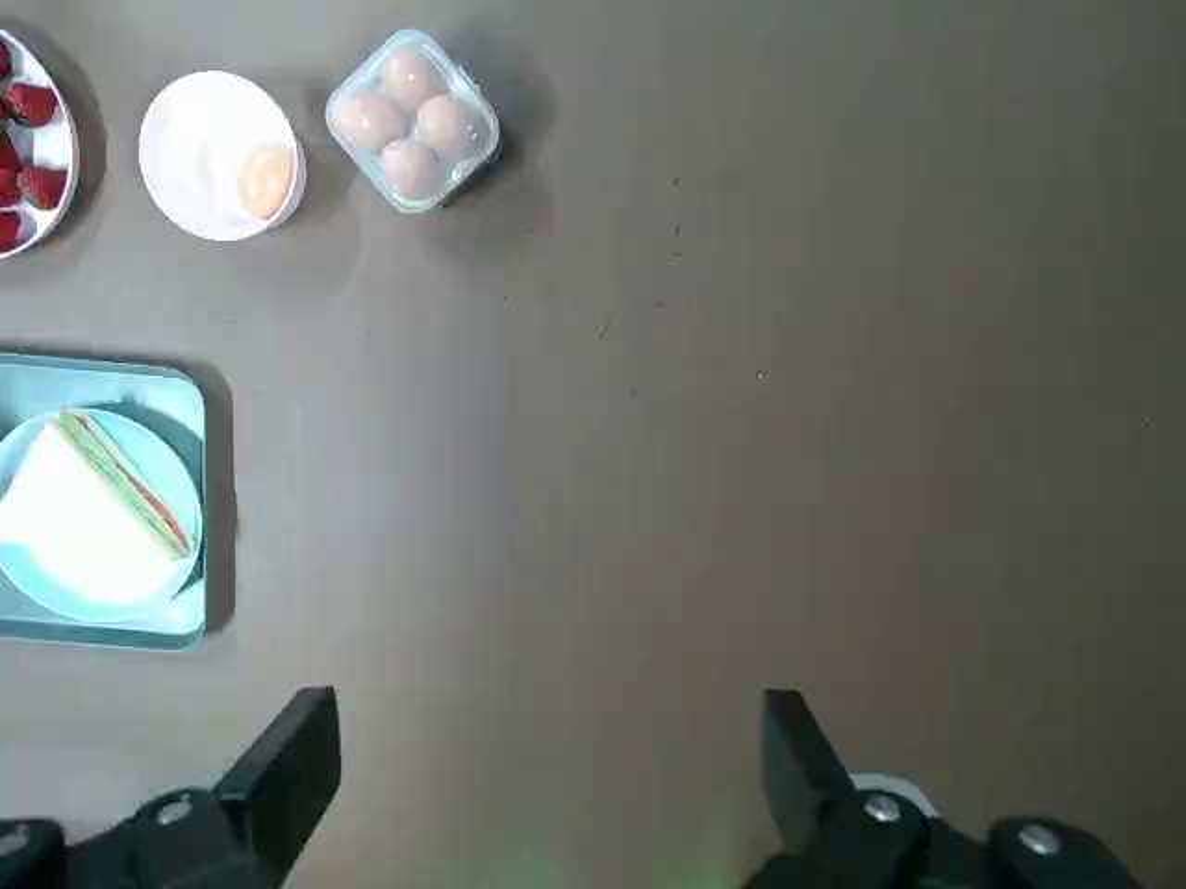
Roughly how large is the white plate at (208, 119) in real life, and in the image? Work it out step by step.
Actual size ≈ 11.9 cm
Edge pixels: (149, 192), (288, 122)
Size in the image = √((288 − 149)² + (192 − 122)²) = 156 px
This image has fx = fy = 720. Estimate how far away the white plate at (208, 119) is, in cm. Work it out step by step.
Depth = focal length × actual size ÷ size in the image = 720 × 11.9 ÷ 156 = 54.9 cm
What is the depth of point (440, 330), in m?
0.589
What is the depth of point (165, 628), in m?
0.625
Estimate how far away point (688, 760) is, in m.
0.647
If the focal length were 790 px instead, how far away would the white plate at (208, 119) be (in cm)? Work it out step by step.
Depth = focal length × actual size ÷ size in the image = 790 × 11.9 ÷ 156 = 60.3 cm
